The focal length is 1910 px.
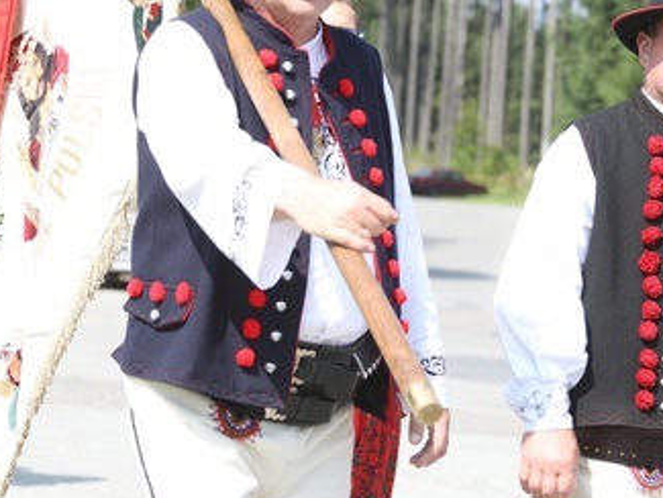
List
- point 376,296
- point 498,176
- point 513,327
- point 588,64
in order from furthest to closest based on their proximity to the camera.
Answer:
point 498,176, point 588,64, point 513,327, point 376,296

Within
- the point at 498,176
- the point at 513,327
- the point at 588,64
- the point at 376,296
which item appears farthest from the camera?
the point at 498,176

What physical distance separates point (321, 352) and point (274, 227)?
0.39m

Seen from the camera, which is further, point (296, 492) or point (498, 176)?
point (498, 176)

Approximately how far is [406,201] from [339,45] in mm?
446

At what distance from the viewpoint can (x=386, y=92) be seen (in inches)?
198

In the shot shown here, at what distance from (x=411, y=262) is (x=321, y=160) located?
1.31 ft

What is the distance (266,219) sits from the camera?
13.9ft

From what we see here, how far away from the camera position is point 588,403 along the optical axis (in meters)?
5.04

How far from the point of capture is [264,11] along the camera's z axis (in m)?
4.78

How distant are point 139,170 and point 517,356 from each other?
1131mm

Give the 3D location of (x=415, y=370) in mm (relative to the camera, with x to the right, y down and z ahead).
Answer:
(169, 245, 3853)

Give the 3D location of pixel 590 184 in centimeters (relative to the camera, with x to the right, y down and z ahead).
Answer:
(70, -17, 516)

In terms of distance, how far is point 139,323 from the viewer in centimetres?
454

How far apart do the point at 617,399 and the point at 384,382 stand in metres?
0.66

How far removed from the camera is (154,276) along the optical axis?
14.9 feet

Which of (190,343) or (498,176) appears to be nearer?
(190,343)

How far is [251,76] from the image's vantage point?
14.4 feet

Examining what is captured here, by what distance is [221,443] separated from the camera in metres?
4.47

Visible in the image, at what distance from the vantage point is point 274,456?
4.52 m

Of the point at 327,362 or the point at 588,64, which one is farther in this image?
the point at 588,64

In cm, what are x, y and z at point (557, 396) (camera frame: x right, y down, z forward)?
(59, 38, 494)

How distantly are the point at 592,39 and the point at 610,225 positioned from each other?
51.4 metres
